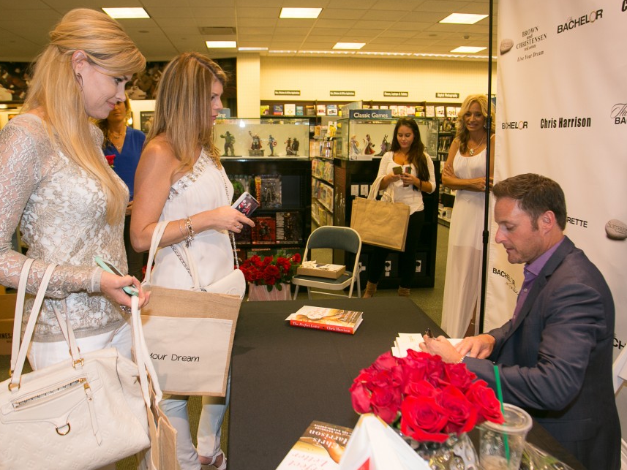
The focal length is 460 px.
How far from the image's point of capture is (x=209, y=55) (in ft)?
35.0

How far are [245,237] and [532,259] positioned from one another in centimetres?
353

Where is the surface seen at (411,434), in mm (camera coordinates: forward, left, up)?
(760, -158, -324)

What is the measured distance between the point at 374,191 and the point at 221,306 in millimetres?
3193

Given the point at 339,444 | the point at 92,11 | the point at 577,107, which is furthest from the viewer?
the point at 577,107

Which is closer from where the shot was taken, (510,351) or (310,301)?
(510,351)

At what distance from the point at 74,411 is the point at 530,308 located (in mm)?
1305

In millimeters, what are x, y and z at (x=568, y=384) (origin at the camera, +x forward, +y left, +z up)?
(1225, -658, -385)

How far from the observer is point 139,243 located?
1607 millimetres

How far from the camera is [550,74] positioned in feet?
7.44

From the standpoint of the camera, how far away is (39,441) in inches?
39.3

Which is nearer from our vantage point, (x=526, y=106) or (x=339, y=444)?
(x=339, y=444)

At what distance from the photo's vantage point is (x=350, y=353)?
5.12ft

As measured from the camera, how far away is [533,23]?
236 cm

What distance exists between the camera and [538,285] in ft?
4.87

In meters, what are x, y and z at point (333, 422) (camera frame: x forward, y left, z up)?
(1.16, -0.05, -0.47)

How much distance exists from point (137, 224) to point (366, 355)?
91cm

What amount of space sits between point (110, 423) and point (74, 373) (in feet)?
0.48

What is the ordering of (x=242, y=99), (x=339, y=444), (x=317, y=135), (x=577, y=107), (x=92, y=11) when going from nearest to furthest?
(x=339, y=444) < (x=92, y=11) < (x=577, y=107) < (x=317, y=135) < (x=242, y=99)

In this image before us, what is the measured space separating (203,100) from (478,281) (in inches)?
96.7

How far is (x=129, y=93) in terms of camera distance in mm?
10601

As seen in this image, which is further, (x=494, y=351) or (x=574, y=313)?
(x=494, y=351)

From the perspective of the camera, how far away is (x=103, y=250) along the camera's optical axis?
1307 millimetres
